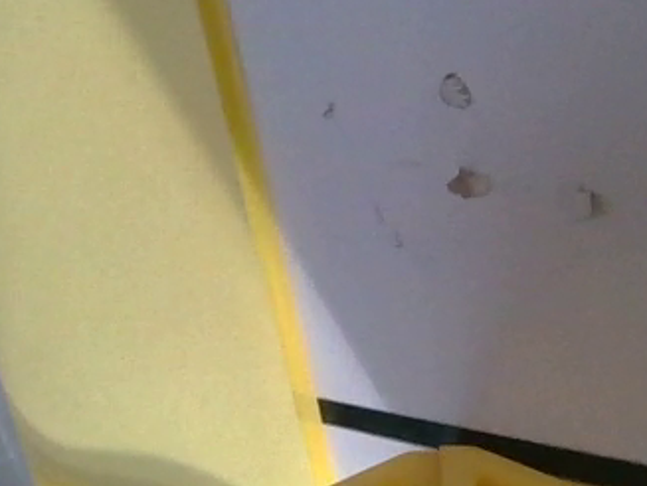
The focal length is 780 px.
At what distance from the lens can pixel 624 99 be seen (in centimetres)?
6.7

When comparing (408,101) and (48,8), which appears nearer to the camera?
(408,101)

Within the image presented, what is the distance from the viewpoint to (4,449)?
0.647 feet

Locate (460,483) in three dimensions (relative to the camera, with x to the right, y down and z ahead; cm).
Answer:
(1.4, 2.5, 8.0)

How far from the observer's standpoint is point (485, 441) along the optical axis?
0.091 meters

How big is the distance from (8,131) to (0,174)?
1.1 centimetres

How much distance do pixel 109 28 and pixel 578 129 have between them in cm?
7.5

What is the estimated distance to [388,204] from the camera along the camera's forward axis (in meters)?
0.090

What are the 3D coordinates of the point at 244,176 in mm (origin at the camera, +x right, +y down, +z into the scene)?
(-10, -9, 106)

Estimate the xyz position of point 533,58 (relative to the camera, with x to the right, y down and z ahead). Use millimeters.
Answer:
(20, -18, 72)

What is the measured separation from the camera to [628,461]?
0.255 feet

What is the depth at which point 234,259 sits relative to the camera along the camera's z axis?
113 millimetres

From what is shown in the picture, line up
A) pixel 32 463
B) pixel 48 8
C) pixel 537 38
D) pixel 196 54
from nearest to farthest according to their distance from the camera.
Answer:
1. pixel 537 38
2. pixel 196 54
3. pixel 48 8
4. pixel 32 463

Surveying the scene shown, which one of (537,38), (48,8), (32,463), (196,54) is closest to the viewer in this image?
(537,38)

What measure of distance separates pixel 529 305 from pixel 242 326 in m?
0.049

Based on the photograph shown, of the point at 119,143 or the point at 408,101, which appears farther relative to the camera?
the point at 119,143

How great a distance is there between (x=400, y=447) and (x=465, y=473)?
0.064ft

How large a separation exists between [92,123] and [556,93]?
0.268 ft

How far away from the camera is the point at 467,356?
0.088 meters

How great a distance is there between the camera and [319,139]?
0.094 meters

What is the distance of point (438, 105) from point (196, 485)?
89 mm

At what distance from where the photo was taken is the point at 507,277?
3.21 inches

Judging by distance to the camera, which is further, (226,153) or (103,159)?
(103,159)
